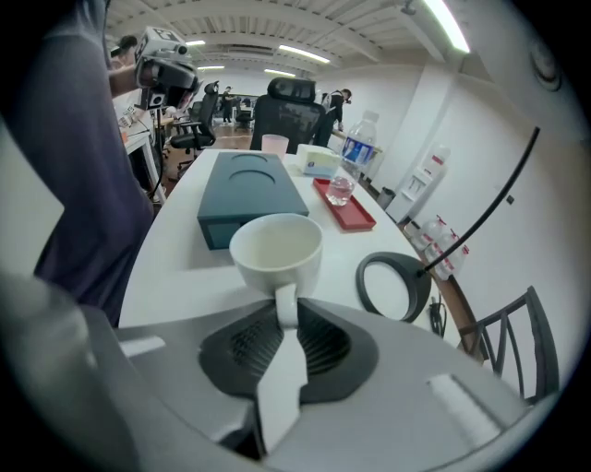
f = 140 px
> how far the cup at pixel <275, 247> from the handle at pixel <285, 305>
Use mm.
about 62 mm
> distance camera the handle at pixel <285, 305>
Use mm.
about 99 mm
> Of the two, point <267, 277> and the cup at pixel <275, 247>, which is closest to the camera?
point <267, 277>
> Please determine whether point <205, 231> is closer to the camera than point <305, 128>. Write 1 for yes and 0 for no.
1
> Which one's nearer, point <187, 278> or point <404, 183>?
point <187, 278>
